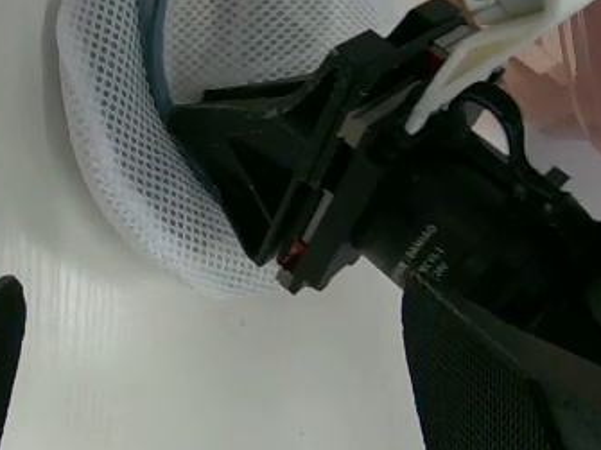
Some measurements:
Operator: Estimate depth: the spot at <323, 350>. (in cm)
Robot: About 48.4 cm
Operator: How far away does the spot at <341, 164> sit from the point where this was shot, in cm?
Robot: About 22.6 cm
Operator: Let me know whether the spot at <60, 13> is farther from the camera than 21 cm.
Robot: Yes
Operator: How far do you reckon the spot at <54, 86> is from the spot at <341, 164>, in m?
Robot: About 0.150 m
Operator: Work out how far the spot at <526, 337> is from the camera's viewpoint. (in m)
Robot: About 0.112 m
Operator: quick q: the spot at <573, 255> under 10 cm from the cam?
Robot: No
